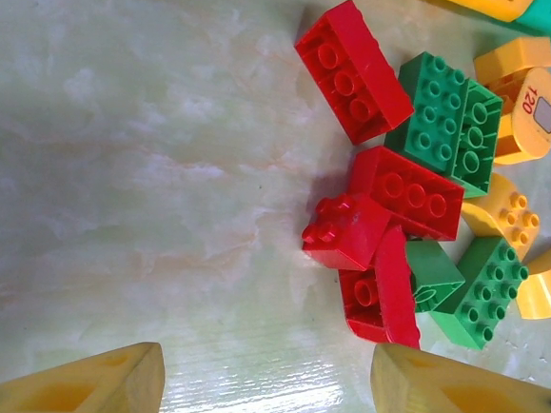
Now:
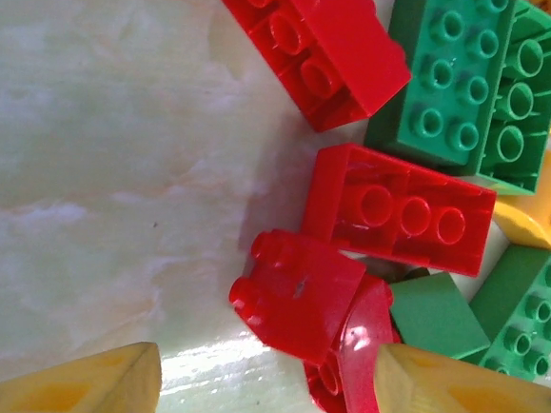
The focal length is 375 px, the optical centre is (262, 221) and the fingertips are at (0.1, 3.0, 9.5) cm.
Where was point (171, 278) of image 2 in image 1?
[266, 222]
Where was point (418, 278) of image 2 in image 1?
[419, 241]
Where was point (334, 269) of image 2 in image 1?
[374, 212]
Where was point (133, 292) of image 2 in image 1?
[244, 227]
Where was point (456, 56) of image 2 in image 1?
[437, 106]
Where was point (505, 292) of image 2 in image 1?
[474, 262]
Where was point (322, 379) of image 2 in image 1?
[357, 299]
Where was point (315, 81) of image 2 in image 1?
[358, 111]
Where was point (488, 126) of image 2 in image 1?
[457, 147]
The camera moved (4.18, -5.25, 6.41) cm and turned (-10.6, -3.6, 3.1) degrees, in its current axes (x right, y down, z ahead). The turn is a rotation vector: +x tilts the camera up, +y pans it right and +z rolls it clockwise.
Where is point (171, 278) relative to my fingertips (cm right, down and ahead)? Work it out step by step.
In image 1: (266, 222)
Lens distortion: small
Corrected for the turn = (266, 222) rotated by (10.6, 3.6, -3.1) degrees = (288, 151)
Parallax in y = 151 - 278 = -127 px
Pixels from centre = 151 - 221 = -70 px
Depth = (focal length * move down - pixels from centre * move ahead) / parallax = (375 * (-5.25) - (-70) * 6.41) / (-127) = (-1968.75 - (-448.7)) / (-127) = -1520.05 / (-127) = 12.0 cm
Right of the camera = (x - centre x) * depth / focal length = (171 - 262) * 12.0 / 375 = -2.9 cm
Down from the camera = (y - centre y) * depth / focal length = (278 - 221) * 12.0 / 375 = 1.8 cm
Offset = (right, down, depth) - fingertips = (-2.9, 1.8, 12.0) - (0.1, 3.0, 9.5) = (-3.0, -1.2, 2.5) cm
If I closed now, would that point be between the fingertips? no
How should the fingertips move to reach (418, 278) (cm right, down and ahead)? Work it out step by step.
In image 1: (419, 241)
Lens distortion: small
Corrected for the turn = (419, 241) rotated by (10.6, 3.6, -3.1) degrees = (448, 161)
Parallax in y = 161 - 278 = -117 px
Pixels from centre = 161 - 221 = -60 px
Depth = (focal length * move down - pixels from centre * move ahead) / parallax = (375 * (-5.25) - (-60) * 6.41) / (-117) = (-1968.75 - (-384.6)) / (-117) = -1584.15 / (-117) = 13.5 cm
Right of the camera = (x - centre x) * depth / focal length = (418 - 262) * 13.5 / 375 = 5.6 cm
Down from the camera = (y - centre y) * depth / focal length = (278 - 221) * 13.5 / 375 = 2.1 cm
Offset = (right, down, depth) - fingertips = (5.6, 2.1, 13.5) - (0.1, 3.0, 9.5) = (5.5, -0.9, 4.0) cm
If I closed now, would that point be between the fingertips? no
